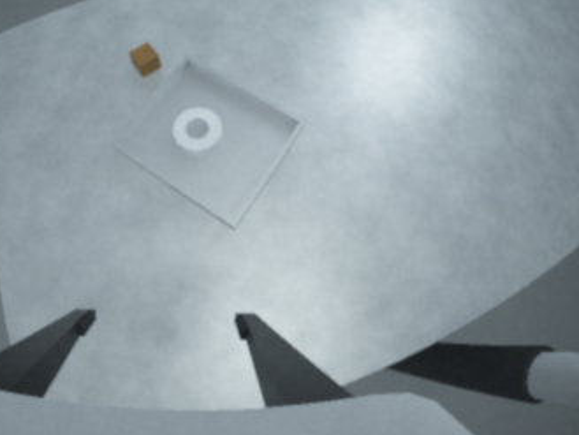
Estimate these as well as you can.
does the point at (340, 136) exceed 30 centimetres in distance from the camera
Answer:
Yes
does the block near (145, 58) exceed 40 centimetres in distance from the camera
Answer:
Yes
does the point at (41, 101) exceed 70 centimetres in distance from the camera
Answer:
No
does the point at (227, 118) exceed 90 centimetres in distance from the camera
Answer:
No
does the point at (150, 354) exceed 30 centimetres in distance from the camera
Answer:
Yes
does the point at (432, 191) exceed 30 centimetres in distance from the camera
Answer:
Yes
